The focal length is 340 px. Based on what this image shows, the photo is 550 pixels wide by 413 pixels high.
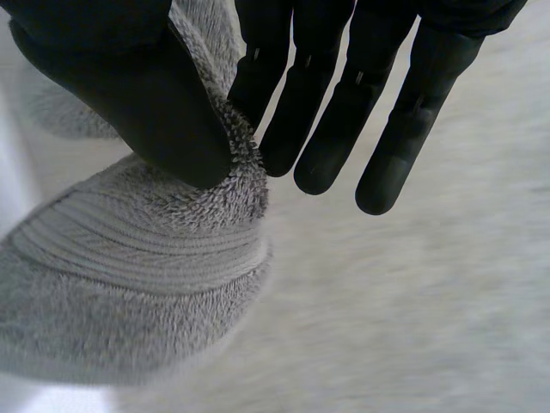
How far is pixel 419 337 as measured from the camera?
0.596 m

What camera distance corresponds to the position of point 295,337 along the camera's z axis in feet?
1.896

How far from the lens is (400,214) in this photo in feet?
1.964

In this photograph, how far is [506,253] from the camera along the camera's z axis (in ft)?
2.019

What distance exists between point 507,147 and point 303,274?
0.445 m

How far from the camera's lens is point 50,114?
0.556 metres

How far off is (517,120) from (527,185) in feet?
0.403

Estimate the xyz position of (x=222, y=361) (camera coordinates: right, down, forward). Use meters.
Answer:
(-0.084, 0.266, 0.567)

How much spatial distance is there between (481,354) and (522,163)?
358mm

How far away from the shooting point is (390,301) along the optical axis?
593mm

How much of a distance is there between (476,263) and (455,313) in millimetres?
98

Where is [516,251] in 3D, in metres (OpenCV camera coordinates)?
(0.451, 0.088, 0.617)

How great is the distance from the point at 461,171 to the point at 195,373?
0.585 m

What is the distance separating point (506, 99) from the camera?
2.044ft

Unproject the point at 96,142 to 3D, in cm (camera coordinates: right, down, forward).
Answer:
(-29.2, -10.2, 56.0)

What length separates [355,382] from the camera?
0.584 m

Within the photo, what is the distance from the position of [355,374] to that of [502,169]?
1.502 ft

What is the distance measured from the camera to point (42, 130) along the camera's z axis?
0.554m
